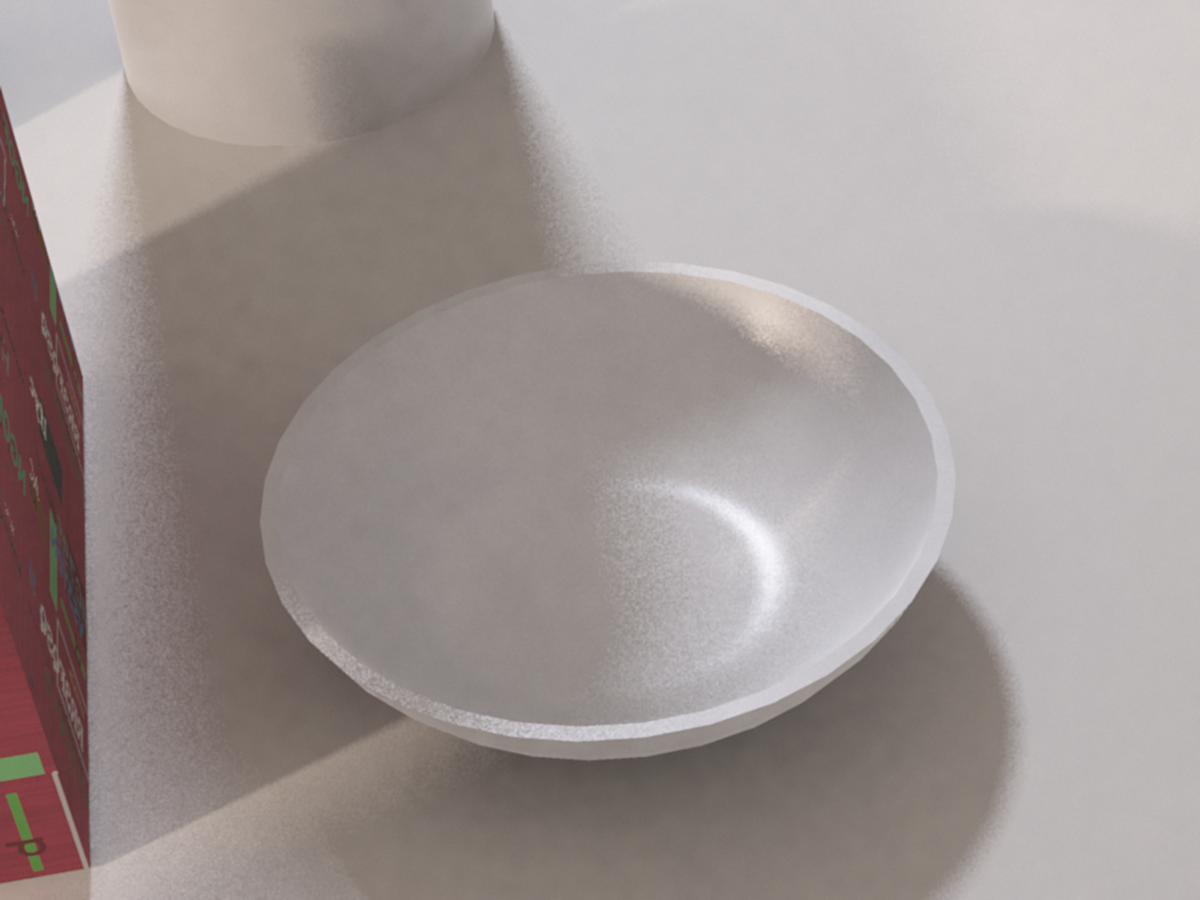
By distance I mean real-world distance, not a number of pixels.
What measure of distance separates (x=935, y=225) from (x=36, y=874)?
229mm

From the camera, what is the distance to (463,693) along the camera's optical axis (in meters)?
0.433

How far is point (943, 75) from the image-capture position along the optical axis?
1.870 feet

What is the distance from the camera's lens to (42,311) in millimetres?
472

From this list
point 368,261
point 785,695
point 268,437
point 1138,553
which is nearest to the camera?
point 785,695

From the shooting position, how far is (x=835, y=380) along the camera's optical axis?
1.518 feet

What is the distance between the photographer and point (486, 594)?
455mm

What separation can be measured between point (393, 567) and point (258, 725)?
3.7cm

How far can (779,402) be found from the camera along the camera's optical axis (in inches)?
18.51

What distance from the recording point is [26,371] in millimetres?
440

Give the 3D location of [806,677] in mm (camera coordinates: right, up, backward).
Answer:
(32, -36, -398)

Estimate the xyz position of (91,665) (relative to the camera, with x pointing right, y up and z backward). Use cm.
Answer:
(-9.1, -3.9, -45.5)

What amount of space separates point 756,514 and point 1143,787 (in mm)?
89

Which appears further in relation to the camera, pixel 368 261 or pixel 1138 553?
pixel 368 261

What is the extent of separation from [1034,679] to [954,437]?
0.063 meters

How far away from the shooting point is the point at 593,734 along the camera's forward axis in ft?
1.289

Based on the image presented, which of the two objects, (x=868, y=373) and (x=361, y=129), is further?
(x=361, y=129)

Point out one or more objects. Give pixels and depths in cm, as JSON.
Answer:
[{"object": "bowl", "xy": [608, 507], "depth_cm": 46.9}]
